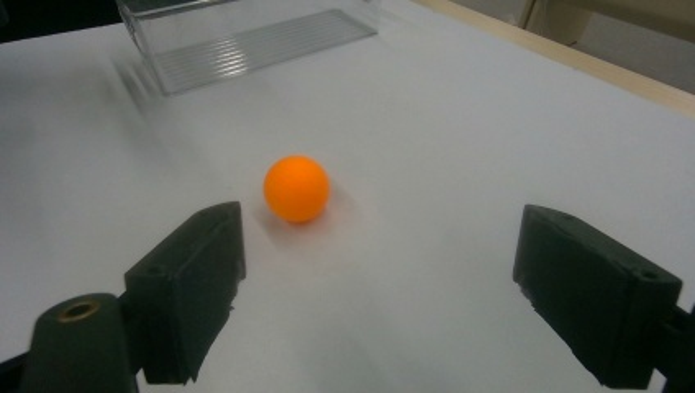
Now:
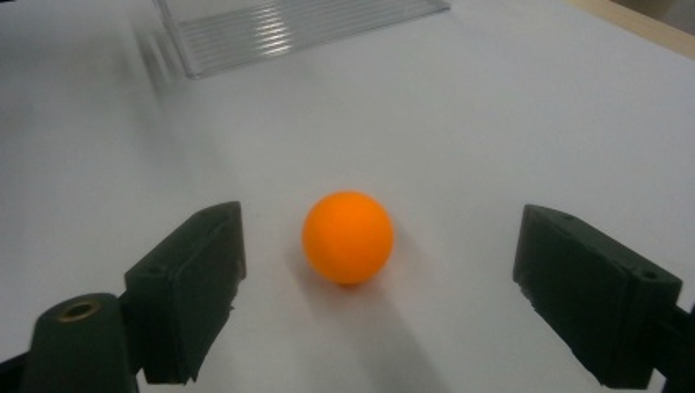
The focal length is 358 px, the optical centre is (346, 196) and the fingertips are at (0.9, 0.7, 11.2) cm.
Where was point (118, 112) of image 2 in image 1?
[108, 125]
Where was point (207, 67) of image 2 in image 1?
[180, 87]
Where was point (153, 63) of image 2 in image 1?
[133, 86]
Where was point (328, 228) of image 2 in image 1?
[282, 180]
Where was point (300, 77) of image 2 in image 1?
[258, 91]
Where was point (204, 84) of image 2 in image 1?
[178, 100]
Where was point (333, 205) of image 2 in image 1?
[285, 165]
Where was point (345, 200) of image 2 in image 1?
[294, 162]
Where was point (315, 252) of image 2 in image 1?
[272, 199]
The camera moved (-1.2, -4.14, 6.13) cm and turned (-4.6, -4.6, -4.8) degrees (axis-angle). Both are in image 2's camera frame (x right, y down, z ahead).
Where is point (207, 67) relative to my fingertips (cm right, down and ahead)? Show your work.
Same point in image 1: (180, 87)
Lens distortion: small
Corrected for the turn = (180, 87) rotated by (4.6, 4.6, 4.8) degrees = (220, 46)
Shift in y = 46 − 67 = -21 px
Pixels from centre = 46 − 196 = -150 px
Depth = (focal length × move down − pixels from centre × move ahead) / shift = (358 × (-4.14) − (-150) × 6.13) / (-21) = (-1482.12 − (-919.5)) / (-21) = -562.62 / (-21) = 26.8 cm
Right of the camera ≈ -10.5 cm
Down from the camera ≈ -9.7 cm
Offset = (right, down, depth) − fingertips = (-10.5, -9.7, 26.8) − (0.9, 0.7, 11.2) = (-11.4, -10.4, 15.6) cm
Is that point where the fingertips would close? no
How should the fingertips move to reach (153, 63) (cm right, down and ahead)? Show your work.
Same point in image 1: (133, 86)
Lens distortion: small
Corrected for the turn = (133, 86) rotated by (4.6, 4.6, 4.8) degrees = (175, 43)
Shift in x = 175 − 153 = 22 px
Pixels from centre = 175 − 346 = -171 px
Depth = (focal length × move right − pixels from centre × move ahead) / shift = (358 × (-1.2) − (-171) × 6.13) / 22 = (-429.6 − (-1048.23)) / 22 = 618.63 / 22 = 28.1 cm
Right of the camera ≈ -15.3 cm
Down from the camera ≈ -10.6 cm
Offset = (right, down, depth) − fingertips = (-15.3, -10.6, 28.1) − (0.9, 0.7, 11.2) = (-16.2, -11.3, 16.9) cm
Is that point where the fingertips would close? no
